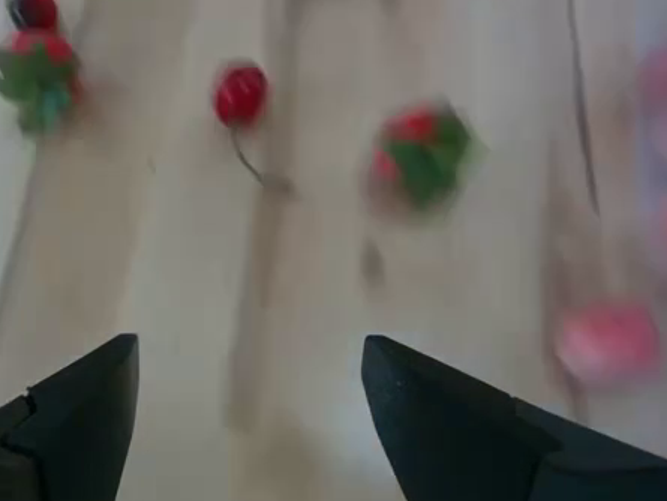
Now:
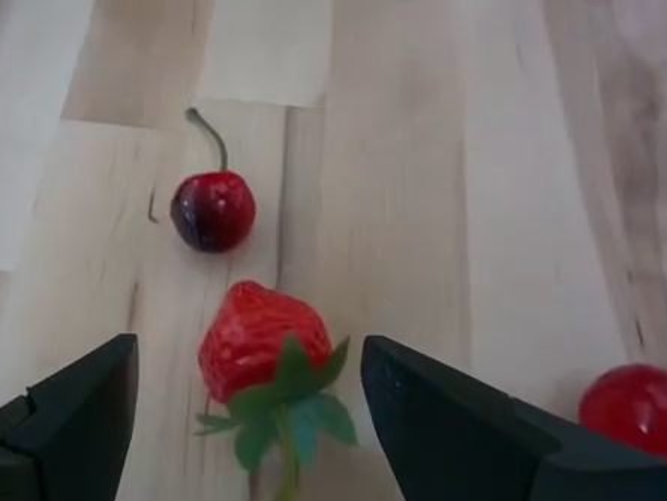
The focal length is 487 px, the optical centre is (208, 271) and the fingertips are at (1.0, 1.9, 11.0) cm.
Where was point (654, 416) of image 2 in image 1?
[237, 93]
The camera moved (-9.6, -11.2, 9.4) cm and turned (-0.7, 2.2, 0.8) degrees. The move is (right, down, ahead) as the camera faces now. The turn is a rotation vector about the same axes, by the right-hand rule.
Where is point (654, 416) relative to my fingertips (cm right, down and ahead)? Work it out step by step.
Match in image 1: (237, 93)
Lens distortion: small
With the camera's turn undone = (237, 93) rotated by (0.7, -2.2, -0.8) degrees = (216, 86)
Shift in x = 216 - 654 = -438 px
Pixels from centre = 216 - 208 = 8 px
Depth = (focal length * move right - pixels from centre * move ahead) / shift = (487 * (-9.6) - 8 * 9.4) / (-438) = (-4675.2 - 75.2) / (-438) = -4750.4 / (-438) = 10.8 cm
Right of the camera = (x - centre x) * depth / focal length = (654 - 208) * 10.8 / 487 = 9.9 cm
Down from the camera = (y - centre y) * depth / focal length = (416 - 271) * 10.8 / 487 = 3.2 cm
Offset = (right, down, depth) - fingertips = (9.9, 3.2, 10.8) - (1.0, 1.9, 11.0) = (8.9, 1.3, -0.2) cm
Is that point where the fingertips would close? no
